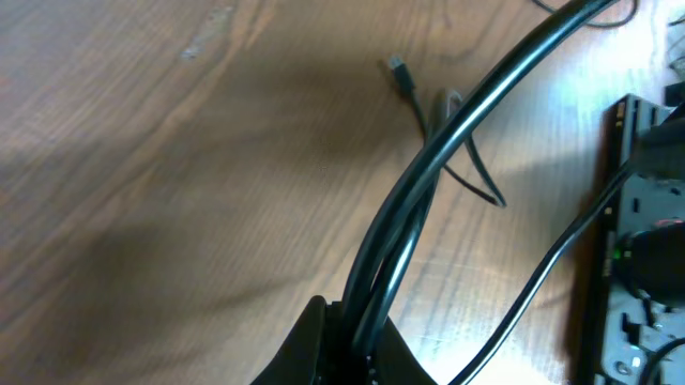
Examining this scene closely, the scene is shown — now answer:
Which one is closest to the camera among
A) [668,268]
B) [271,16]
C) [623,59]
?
[668,268]

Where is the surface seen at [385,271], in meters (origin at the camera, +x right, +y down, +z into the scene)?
(0.009, 0.018, 0.078)

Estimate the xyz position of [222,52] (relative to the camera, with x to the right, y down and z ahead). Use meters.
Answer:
(-0.122, -0.139, 0.344)

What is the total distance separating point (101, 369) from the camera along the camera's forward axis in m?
0.233

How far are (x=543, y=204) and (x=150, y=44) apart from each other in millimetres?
413

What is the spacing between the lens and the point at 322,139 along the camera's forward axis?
1.065 ft

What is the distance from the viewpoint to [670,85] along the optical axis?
43.1cm

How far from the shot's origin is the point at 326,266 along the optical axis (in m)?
0.282

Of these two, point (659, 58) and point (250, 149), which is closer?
point (250, 149)

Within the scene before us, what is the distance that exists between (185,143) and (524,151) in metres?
0.329

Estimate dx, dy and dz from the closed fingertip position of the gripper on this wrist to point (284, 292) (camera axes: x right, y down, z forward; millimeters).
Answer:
(-46, 44, 175)

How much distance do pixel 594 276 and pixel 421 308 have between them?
0.166m

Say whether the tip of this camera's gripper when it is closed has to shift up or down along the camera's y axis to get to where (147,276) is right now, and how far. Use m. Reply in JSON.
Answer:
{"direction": "down", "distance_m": 0.029}

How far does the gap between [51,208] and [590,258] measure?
1.519ft

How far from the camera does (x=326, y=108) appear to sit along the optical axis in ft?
1.110

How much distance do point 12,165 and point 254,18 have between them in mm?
251

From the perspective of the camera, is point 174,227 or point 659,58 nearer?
point 174,227

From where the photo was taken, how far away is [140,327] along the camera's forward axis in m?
0.246

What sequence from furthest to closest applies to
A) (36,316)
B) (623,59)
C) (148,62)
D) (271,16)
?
(623,59) → (271,16) → (148,62) → (36,316)

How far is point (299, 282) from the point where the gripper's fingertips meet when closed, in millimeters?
186

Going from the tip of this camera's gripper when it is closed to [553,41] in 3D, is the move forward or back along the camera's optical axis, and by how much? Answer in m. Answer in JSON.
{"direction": "back", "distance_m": 0.021}

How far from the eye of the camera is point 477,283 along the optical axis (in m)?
0.297

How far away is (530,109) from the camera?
38.0 cm

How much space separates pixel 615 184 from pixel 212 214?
0.380 metres

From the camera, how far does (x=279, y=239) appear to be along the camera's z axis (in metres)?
0.285

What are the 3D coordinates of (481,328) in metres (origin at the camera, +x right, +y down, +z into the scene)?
(0.111, 0.112, 0.283)

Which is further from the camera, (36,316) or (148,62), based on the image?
(148,62)
